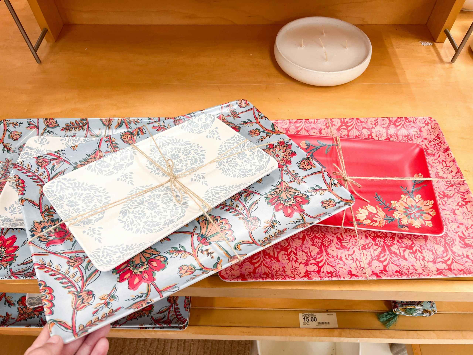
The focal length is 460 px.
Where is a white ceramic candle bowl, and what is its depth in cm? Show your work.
Pixel: (322, 50)
Edges: (274, 46), (371, 55)
Size in the image = √((371 - 274)² + (55 - 46)²) = 97 px
Actual size ≈ 17.8 cm
Depth = focal length × actual size / size in the image = 460 × 17.8 / 97 = 84.4 cm
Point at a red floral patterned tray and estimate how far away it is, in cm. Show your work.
Pixel: (379, 194)
Edges: (289, 134), (442, 222)
Size in the image = √((442 - 289)² + (222 - 134)²) = 177 px
Actual size ≈ 25.8 cm
Depth = focal length × actual size / size in the image = 460 × 25.8 / 177 = 67.1 cm
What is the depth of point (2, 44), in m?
0.915
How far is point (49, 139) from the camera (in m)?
0.681
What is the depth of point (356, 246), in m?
0.625
